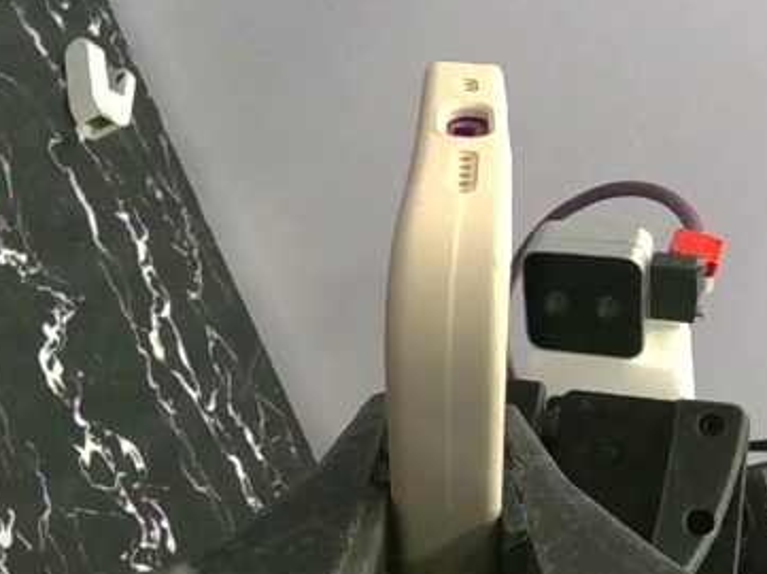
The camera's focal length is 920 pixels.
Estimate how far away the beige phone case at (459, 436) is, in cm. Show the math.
Actual size ≈ 1.2 cm
Opposite edges: (387, 434), (504, 438)
Size in the image = sqrt((504 - 387)^2 + (438 - 434)^2) = 117 px
Depth = focal length * actual size / size in the image = 920 * 1.2 / 117 = 9.4 cm
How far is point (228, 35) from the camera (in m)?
0.747
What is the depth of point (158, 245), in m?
0.670
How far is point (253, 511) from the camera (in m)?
0.666
